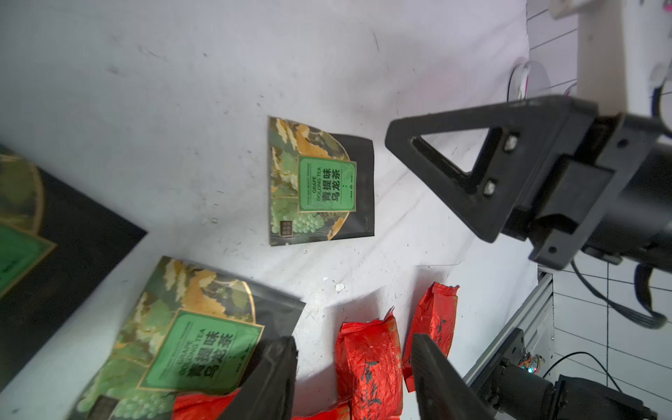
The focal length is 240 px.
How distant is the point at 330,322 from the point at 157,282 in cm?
11.6

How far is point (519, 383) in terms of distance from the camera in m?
0.329

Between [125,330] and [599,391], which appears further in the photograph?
[599,391]

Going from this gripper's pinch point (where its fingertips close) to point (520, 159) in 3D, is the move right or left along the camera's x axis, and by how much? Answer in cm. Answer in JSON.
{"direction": "right", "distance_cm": 7.2}

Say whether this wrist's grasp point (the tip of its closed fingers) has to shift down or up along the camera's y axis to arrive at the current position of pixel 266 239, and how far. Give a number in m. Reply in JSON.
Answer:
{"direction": "up", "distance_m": 0.033}

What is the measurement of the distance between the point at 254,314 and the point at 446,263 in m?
0.219

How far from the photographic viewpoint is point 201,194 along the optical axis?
5.13 inches

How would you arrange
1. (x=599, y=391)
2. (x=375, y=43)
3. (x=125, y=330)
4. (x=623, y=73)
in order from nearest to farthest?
(x=623, y=73) → (x=125, y=330) → (x=375, y=43) → (x=599, y=391)

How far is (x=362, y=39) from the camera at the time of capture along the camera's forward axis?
19.5 centimetres

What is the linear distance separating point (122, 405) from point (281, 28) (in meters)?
0.213

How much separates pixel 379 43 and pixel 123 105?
188mm

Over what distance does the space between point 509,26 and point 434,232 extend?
13.72 inches

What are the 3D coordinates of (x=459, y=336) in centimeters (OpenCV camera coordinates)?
(14.4, 15.1, 30.3)

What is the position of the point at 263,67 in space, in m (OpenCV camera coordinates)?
(-0.052, -0.084, 0.148)

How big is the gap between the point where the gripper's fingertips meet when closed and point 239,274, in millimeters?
83

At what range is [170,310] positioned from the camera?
4.80 inches

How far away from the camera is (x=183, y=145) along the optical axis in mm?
125

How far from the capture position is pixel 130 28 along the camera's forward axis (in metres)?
0.111

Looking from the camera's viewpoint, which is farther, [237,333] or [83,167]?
[237,333]

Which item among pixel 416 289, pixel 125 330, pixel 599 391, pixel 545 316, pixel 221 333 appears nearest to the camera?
pixel 125 330

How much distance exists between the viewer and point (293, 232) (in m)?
0.164

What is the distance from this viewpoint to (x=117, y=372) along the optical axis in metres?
0.111

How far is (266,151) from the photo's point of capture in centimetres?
15.1

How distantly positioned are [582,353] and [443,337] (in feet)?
1.785

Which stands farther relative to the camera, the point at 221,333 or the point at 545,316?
the point at 545,316

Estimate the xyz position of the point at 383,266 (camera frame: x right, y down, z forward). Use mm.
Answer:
(34, 48, 217)

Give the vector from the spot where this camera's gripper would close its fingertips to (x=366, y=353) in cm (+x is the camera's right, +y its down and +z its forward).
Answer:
(1.5, 4.8, 8.0)
